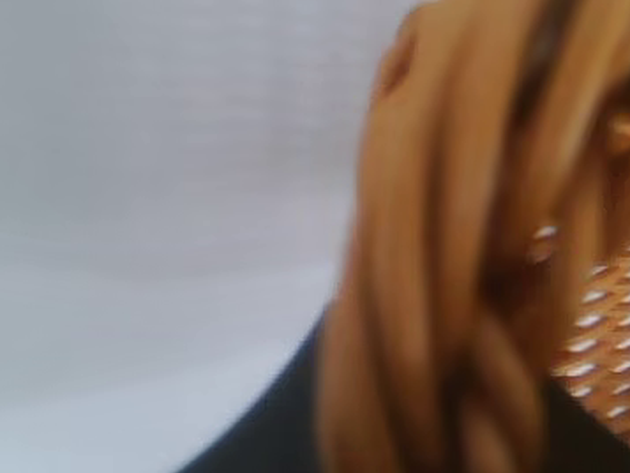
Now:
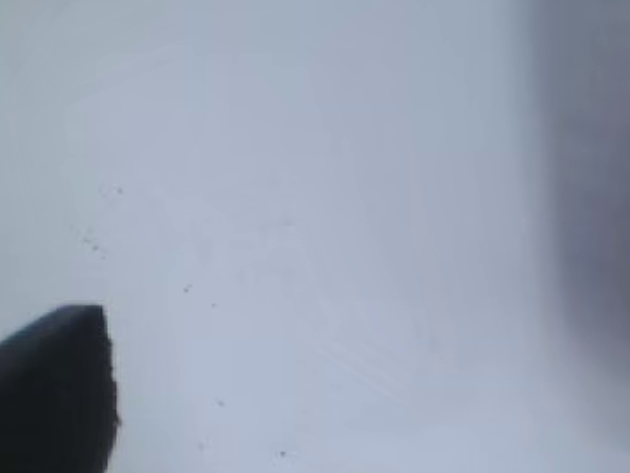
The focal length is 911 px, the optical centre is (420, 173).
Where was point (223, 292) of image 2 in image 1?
out of view
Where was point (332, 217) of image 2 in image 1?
out of view
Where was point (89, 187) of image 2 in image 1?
out of view
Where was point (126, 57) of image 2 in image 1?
out of view
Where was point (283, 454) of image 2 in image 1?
out of view
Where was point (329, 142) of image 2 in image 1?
out of view
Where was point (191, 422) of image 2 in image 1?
out of view
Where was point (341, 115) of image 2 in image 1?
out of view
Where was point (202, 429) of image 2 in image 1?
out of view
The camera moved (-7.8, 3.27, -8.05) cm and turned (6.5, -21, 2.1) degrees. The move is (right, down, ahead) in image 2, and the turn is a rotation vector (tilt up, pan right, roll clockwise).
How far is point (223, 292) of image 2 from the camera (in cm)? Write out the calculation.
Match in image 1: out of view, so can't triangulate
Estimated depth ≈ 30.8 cm
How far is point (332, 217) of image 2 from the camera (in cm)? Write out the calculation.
Match in image 1: out of view, so can't triangulate
Estimated depth ≈ 30.4 cm
